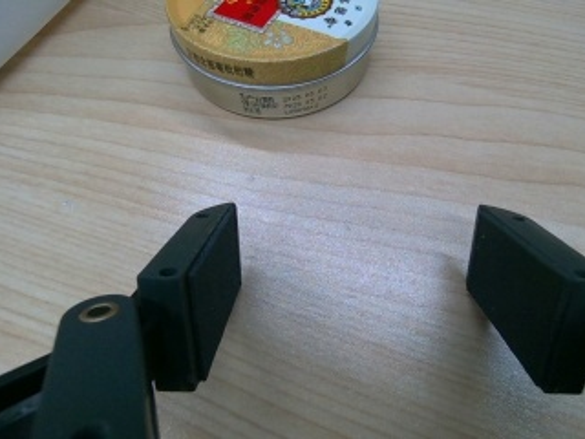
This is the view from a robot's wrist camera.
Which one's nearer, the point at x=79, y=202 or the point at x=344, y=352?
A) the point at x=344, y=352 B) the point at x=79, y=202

A

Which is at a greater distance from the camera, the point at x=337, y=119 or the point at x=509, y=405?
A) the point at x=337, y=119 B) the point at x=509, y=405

A

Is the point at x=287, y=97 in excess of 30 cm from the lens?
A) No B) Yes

A

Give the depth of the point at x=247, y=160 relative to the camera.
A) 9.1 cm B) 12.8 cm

B

